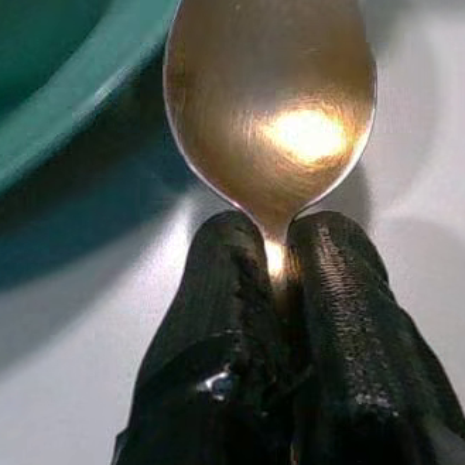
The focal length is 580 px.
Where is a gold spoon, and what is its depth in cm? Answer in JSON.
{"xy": [270, 58], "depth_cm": 11.2}
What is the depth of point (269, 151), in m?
0.109
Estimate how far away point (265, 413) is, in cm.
6.4
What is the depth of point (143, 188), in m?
0.126
